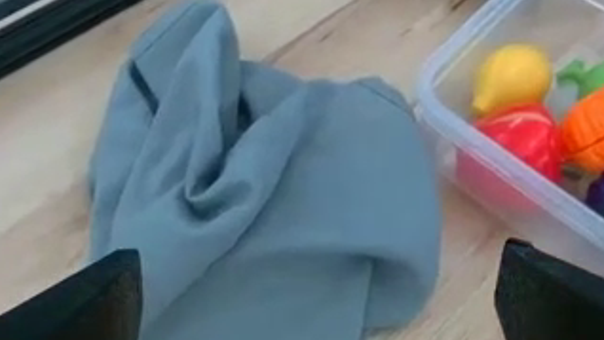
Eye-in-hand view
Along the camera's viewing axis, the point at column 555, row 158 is 339 millimetres out.
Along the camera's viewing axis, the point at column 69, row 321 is 75 millimetres out.
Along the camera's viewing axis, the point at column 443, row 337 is 331 millimetres out.
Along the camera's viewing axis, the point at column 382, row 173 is 324 millimetres out.
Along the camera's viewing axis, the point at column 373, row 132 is 337 millimetres out.
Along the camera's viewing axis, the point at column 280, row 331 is 297 millimetres out.
